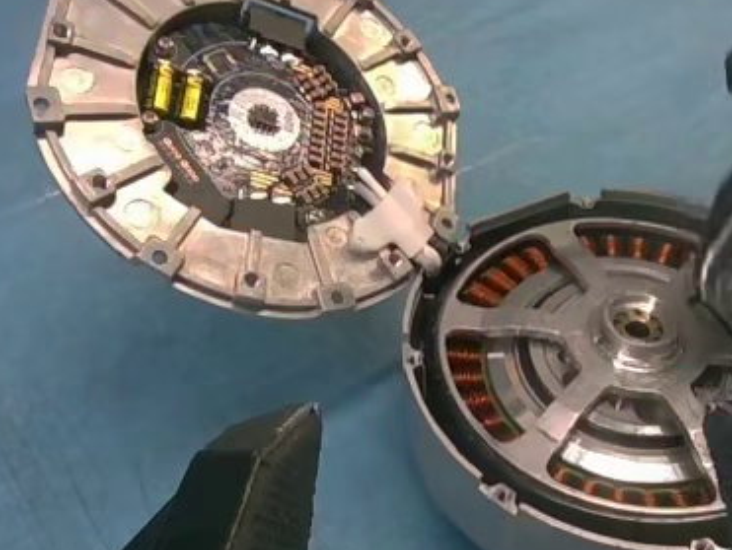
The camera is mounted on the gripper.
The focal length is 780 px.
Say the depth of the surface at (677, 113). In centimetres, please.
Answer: That's 27.3 centimetres.
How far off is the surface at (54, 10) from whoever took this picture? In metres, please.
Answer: Its depth is about 0.154 metres.
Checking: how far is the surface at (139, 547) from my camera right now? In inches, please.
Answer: Maybe 2.8 inches.
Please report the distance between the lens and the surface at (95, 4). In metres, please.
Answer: Maybe 0.157 metres.
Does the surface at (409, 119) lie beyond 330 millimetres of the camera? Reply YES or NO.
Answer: NO.
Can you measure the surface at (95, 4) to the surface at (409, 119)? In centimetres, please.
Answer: ~6.7 centimetres
